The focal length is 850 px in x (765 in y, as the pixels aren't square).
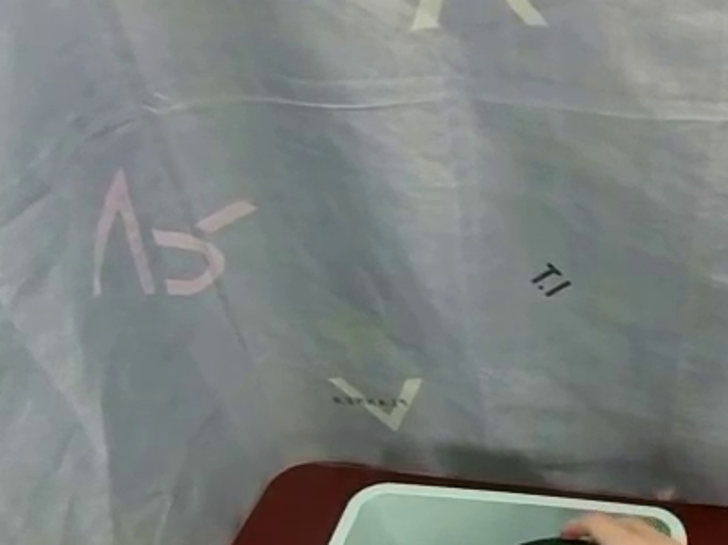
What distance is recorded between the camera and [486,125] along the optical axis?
2.082 ft

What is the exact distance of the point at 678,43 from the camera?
50.5 centimetres

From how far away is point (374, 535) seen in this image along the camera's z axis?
757 millimetres

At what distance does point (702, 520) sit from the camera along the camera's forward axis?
91.4 cm

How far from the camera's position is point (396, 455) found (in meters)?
0.943

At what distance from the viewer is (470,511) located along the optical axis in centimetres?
77.8

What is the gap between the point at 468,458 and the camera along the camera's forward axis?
2.983 ft

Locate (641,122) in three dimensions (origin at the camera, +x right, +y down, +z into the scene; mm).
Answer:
(180, -114, 552)

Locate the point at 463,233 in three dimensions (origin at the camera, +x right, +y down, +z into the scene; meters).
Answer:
(0.080, -0.036, 0.707)

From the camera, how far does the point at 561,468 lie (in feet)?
2.836

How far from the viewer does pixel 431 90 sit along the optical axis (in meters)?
0.638
